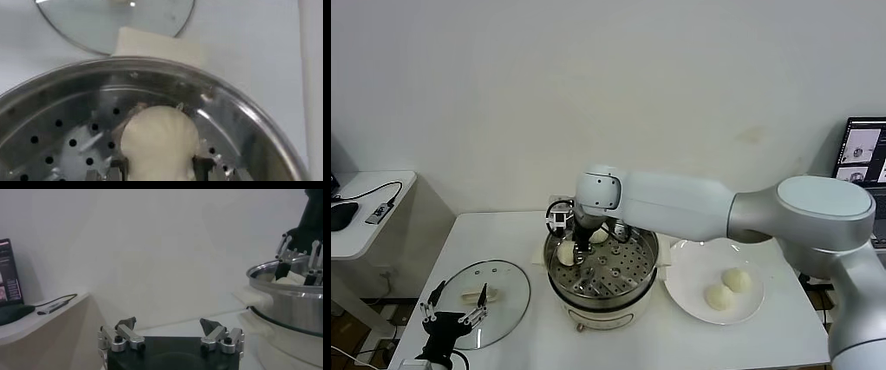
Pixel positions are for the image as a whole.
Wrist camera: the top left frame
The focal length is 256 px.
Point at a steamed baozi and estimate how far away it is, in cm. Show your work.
Pixel: (158, 143)
Edge pixels: (120, 146), (201, 146)
Apparent size = 201 - 120 = 81 px
Actual size: about 7.6 cm
Distance = focal length * actual size / apparent size = 256 * 7.6 / 81 = 24.0 cm
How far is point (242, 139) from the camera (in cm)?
24.3
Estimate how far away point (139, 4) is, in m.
0.437
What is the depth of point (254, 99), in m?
0.454
